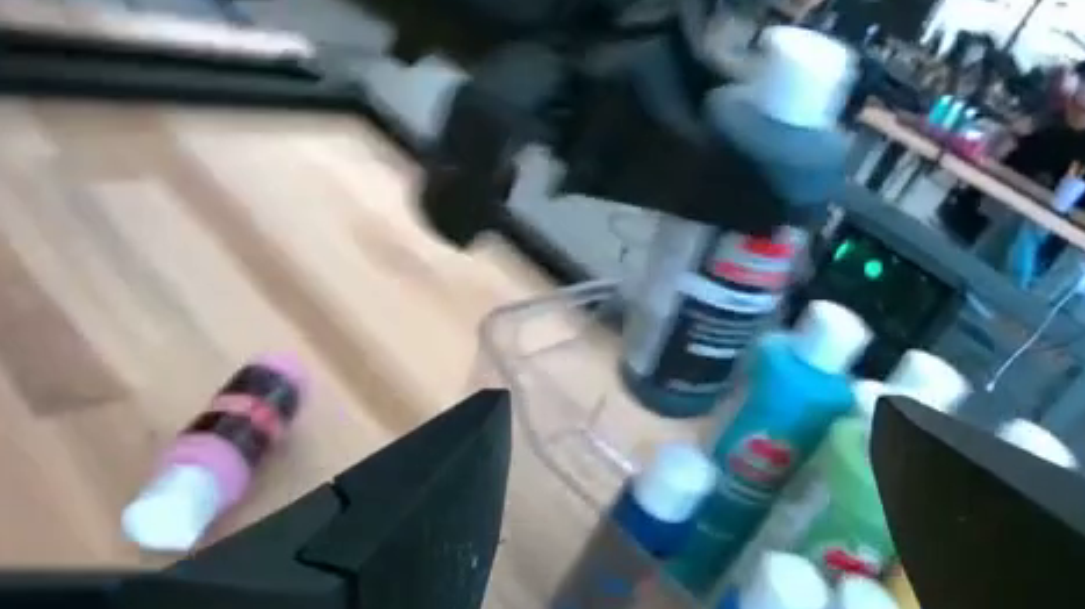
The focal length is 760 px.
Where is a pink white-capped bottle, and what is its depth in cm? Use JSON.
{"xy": [200, 479], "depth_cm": 29.1}
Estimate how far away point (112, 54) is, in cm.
56.8
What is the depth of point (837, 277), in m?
3.01
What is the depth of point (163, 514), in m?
0.28
